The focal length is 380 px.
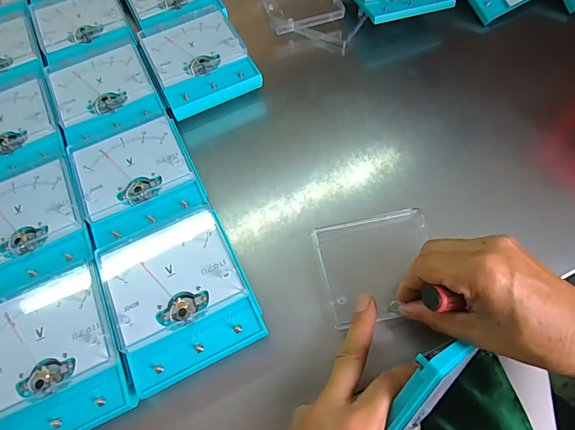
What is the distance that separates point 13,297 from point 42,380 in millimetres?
73

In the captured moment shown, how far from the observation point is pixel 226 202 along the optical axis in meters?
0.35

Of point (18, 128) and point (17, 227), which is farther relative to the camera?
point (18, 128)

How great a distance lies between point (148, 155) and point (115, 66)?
125 mm

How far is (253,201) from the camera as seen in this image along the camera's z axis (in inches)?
14.08

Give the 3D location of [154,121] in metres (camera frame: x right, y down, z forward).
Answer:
(-0.128, -0.090, 0.359)

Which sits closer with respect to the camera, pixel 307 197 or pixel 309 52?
pixel 307 197

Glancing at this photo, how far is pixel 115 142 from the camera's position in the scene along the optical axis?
13.83 inches

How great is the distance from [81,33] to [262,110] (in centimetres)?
22.3

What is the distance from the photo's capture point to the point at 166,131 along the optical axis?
353 millimetres

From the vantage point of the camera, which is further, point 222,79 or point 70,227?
point 222,79

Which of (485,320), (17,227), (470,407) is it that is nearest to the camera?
(485,320)

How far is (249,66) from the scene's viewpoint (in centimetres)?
39.1

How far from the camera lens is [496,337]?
0.780 ft

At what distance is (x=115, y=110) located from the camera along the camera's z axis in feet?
1.23

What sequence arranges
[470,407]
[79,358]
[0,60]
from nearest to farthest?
[79,358]
[0,60]
[470,407]

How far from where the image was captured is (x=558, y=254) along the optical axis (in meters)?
0.33

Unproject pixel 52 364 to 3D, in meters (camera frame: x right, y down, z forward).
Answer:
(-0.168, 0.106, 0.272)

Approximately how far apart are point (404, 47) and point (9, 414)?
491 millimetres

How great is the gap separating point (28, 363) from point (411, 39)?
479 mm

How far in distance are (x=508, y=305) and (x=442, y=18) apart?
1.205 ft

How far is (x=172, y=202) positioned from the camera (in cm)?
32.7

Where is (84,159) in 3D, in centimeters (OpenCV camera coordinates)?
(-18.6, -5.2, 34.4)
